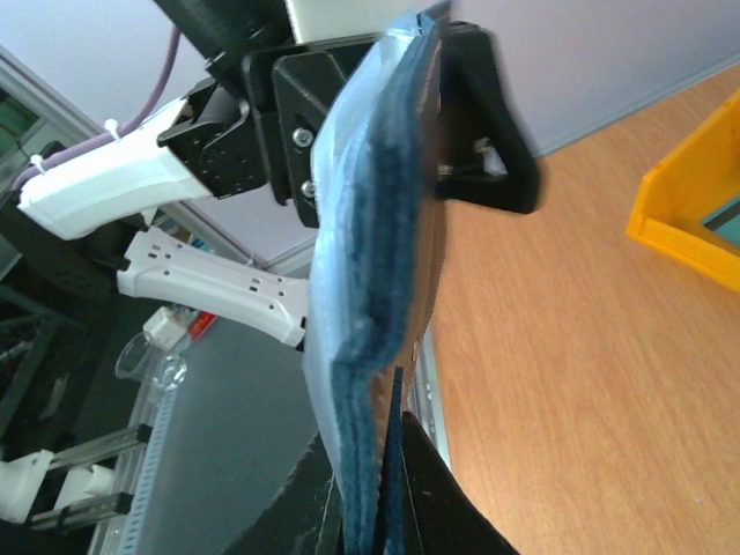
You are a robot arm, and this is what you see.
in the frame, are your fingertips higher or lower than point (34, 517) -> higher
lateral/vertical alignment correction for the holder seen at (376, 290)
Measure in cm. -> right by 0cm / up by 4cm
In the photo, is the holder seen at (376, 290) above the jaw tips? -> yes
